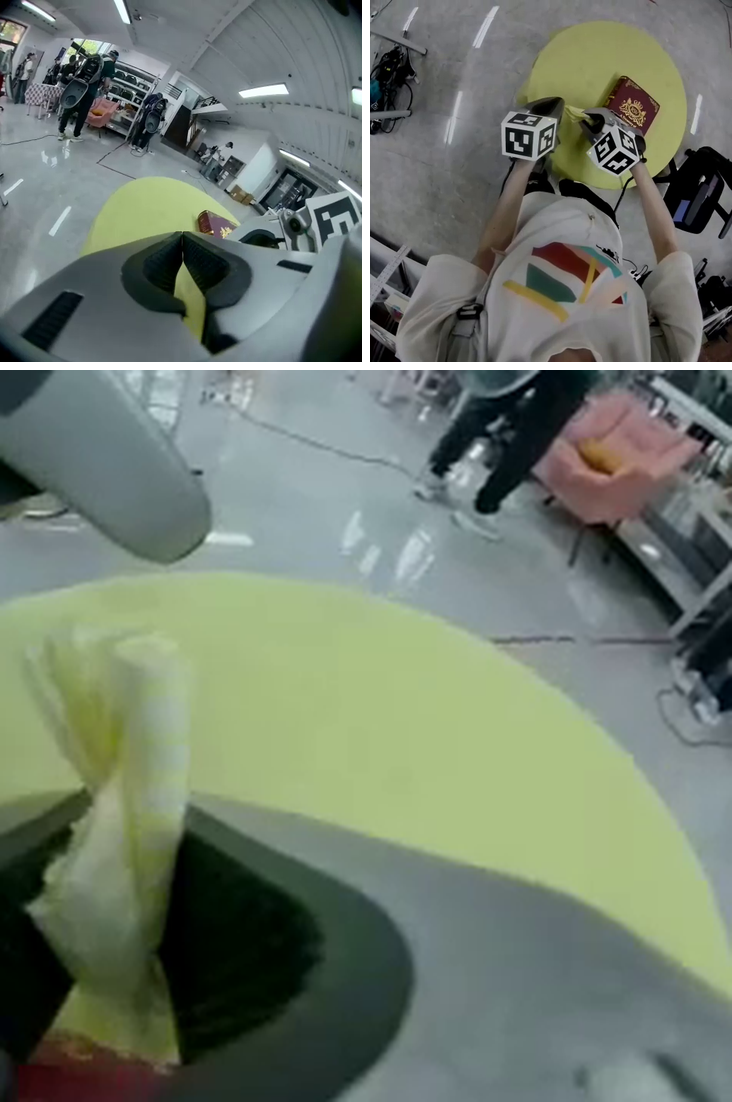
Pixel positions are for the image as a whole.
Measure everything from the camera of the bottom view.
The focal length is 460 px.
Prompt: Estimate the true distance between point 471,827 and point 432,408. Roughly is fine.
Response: 12 ft

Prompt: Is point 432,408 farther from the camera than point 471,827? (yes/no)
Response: yes

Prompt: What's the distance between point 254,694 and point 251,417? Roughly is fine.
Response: 8 ft

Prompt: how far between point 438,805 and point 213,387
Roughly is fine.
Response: 9 ft

